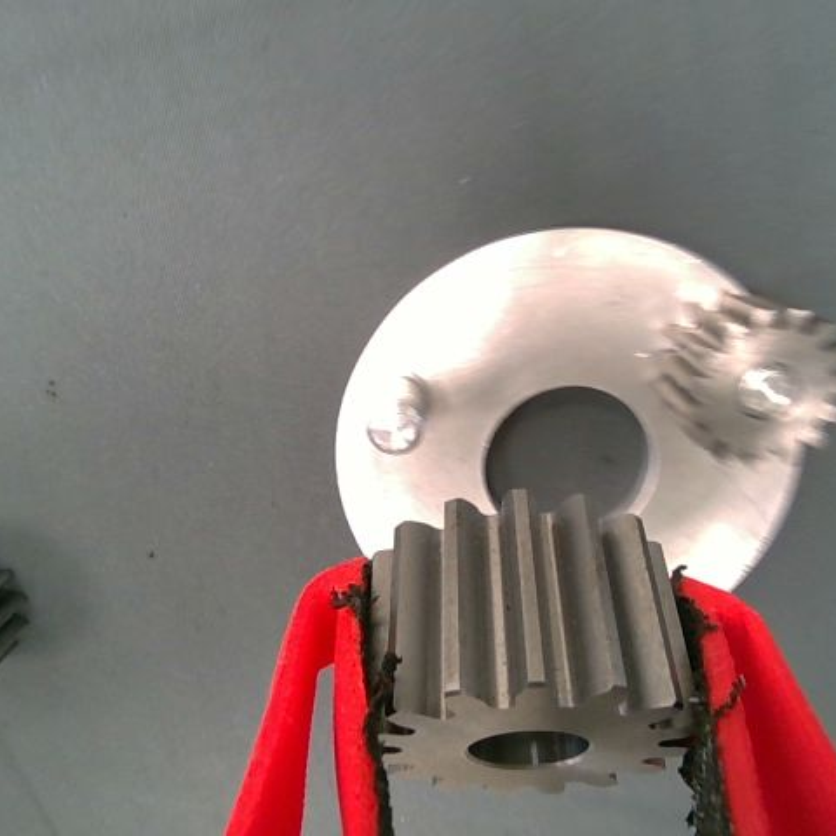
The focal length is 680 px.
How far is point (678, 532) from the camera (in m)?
0.21
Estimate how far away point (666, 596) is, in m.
0.08
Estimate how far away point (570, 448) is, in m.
0.21
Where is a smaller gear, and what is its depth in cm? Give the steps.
Pixel: (755, 382)
Edges: (735, 458), (775, 304)
Apparent size = √((775 − 735)² + (458 − 304)²) = 159 px
Real size ≈ 3.9 cm
Distance from the camera = focal length × real size ÷ apparent size = 680 × 3.9 ÷ 159 = 16.7 cm
